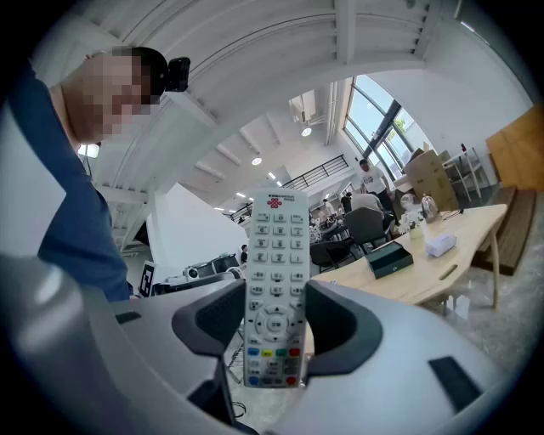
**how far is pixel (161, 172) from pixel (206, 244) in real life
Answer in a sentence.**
The segment joining pixel (206, 244) and pixel (161, 172) has a length of 1.88m.

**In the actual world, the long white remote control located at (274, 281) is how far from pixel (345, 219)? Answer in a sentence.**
Between the long white remote control located at (274, 281) and pixel (345, 219), the distance is 1.59m.

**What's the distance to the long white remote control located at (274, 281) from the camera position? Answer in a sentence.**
The long white remote control located at (274, 281) lies at roughly 0.10m from the camera.

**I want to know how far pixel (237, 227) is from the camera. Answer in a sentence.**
Pixel (237, 227) sits 5.19m from the camera.

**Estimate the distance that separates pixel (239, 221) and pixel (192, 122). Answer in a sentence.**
Measured point to point, pixel (239, 221) and pixel (192, 122) are 6.30m apart.

